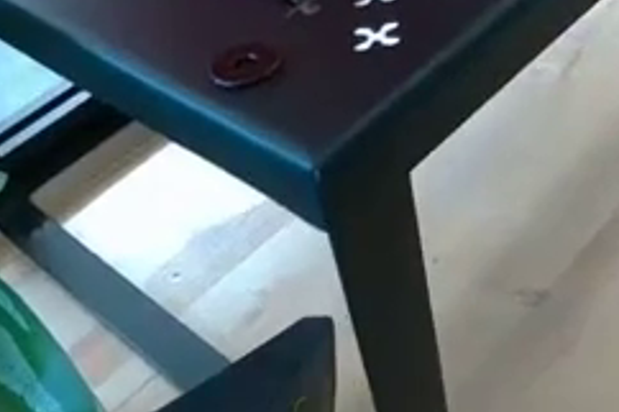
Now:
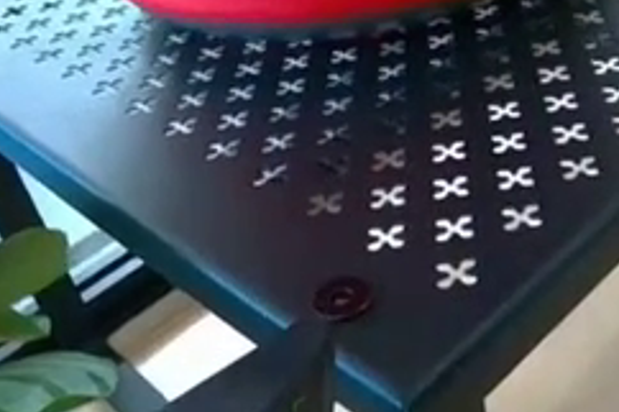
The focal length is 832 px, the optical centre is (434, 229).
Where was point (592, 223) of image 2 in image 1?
out of view
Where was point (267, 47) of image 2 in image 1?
out of view
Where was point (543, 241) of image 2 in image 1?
out of view
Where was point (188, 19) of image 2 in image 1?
out of view
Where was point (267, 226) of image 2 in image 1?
[163, 1]
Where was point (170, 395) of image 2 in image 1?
[98, 250]
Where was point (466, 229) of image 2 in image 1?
out of view
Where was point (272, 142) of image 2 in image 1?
out of view
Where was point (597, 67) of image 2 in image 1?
out of view
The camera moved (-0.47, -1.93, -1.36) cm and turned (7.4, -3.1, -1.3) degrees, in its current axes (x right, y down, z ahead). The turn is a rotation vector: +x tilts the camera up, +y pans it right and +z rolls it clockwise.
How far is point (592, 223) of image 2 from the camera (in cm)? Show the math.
Match in image 1: out of view, so can't triangulate
Estimated depth: about 13.8 cm
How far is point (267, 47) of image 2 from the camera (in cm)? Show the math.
Match in image 1: out of view, so can't triangulate
Estimated depth: about 20.9 cm
